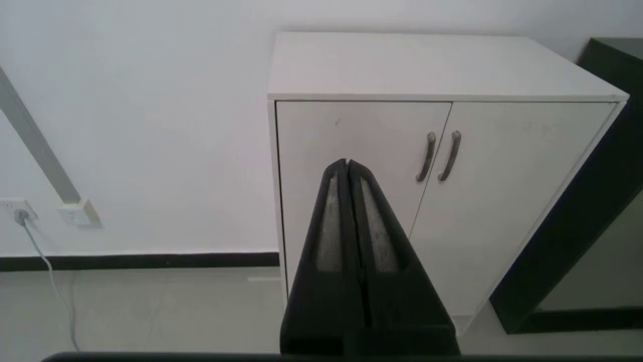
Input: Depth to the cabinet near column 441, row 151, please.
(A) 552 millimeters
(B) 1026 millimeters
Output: A
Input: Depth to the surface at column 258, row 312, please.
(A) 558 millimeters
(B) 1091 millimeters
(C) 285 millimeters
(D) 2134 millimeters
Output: B
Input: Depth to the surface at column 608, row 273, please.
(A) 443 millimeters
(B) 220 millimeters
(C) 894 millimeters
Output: C
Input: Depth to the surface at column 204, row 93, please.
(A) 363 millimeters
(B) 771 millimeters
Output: B
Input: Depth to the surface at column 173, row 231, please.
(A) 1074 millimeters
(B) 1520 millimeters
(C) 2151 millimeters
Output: A
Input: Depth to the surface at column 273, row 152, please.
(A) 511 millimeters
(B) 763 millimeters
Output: A
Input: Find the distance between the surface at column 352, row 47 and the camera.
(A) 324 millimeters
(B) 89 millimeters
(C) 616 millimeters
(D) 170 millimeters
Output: C
